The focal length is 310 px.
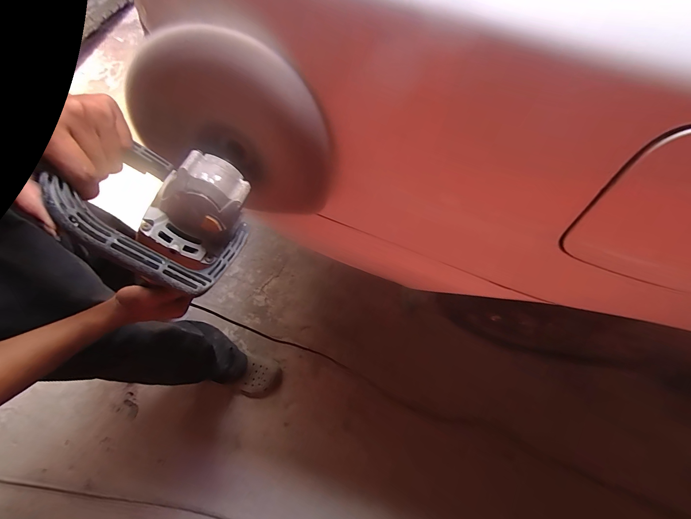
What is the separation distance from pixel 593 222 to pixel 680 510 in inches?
37.74

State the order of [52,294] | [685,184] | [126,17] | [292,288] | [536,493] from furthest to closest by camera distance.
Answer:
[126,17] > [292,288] > [536,493] > [52,294] > [685,184]

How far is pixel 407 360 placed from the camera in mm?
1022

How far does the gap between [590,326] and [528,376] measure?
366 mm

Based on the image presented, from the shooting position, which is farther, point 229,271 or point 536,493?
point 229,271

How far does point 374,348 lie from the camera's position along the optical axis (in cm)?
105.1

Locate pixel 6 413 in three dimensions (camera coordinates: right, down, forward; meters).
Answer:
(-1.005, 0.456, 0.910)

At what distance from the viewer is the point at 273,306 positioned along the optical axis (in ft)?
3.686

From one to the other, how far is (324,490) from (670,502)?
2.960ft

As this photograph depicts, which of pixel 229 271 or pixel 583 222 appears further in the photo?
pixel 229 271

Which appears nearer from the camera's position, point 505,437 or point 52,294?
point 52,294

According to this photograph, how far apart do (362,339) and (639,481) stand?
82.2 cm

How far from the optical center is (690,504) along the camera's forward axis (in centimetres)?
77.9

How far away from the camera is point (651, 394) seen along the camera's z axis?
2.815 ft

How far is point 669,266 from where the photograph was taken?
368 millimetres

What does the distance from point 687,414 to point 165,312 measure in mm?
1308

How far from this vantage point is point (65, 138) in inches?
9.27

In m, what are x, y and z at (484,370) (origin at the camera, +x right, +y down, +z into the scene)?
(0.435, 0.346, 0.958)

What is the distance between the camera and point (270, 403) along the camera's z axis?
100.4 centimetres

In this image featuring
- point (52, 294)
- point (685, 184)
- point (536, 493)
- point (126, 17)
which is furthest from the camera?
point (126, 17)

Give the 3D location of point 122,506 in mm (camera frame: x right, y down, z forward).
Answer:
(-660, 732, 910)

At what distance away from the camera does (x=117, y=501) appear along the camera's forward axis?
34.98 inches

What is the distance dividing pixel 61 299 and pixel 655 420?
1375mm
